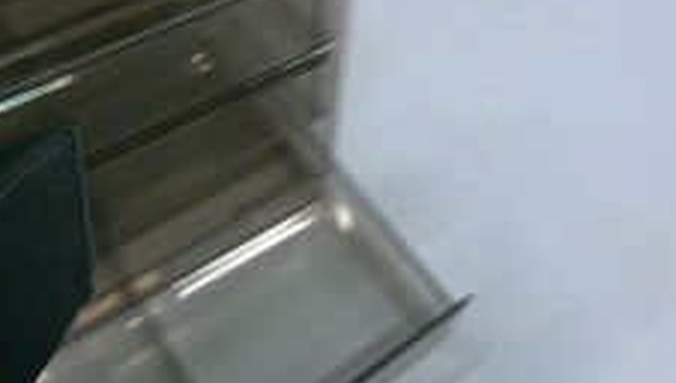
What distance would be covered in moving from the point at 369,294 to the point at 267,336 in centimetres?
3.7

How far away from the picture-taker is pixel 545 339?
0.737 ft

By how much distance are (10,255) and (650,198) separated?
24.7cm

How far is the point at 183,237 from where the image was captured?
232 millimetres

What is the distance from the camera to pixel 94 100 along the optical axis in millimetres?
151

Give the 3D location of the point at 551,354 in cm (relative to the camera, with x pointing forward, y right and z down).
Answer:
(22.2, 7.1, 5.4)

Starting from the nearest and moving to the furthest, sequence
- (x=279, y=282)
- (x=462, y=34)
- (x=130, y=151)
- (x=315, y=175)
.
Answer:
(x=130, y=151), (x=279, y=282), (x=315, y=175), (x=462, y=34)

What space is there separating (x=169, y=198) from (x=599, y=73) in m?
0.202

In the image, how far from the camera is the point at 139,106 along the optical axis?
0.161 m

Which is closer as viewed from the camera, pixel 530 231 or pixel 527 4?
pixel 530 231

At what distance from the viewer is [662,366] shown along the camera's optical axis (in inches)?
8.75

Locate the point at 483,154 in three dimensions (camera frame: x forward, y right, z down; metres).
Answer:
(0.264, 0.059, -0.016)

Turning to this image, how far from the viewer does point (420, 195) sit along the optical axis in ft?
0.826

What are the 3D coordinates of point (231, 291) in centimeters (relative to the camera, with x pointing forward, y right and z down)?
(22.5, -3.6, 3.3)

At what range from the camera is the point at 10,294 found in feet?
0.231

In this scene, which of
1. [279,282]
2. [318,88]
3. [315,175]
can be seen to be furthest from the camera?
[315,175]

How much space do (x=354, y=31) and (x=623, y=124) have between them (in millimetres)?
126

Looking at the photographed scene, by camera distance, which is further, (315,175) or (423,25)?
(423,25)

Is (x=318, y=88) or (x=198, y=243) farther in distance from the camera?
(x=198, y=243)

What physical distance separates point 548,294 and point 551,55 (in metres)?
0.122

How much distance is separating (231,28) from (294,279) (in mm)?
99

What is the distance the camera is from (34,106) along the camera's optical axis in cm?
14.2

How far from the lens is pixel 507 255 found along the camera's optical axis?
241mm
